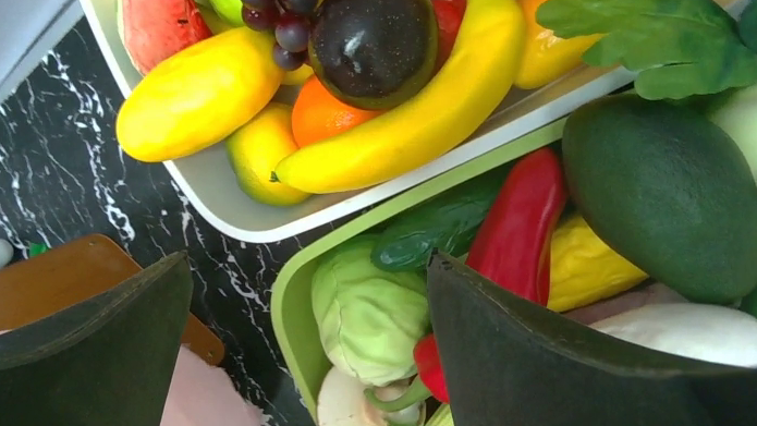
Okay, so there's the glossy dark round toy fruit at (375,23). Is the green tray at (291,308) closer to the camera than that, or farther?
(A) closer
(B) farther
B
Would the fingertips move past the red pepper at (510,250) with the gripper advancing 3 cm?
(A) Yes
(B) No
B
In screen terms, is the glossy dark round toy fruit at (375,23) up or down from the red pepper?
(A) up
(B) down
A
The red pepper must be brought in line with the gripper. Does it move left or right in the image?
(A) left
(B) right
A
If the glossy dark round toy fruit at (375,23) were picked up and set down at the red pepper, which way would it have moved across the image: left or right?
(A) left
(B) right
B
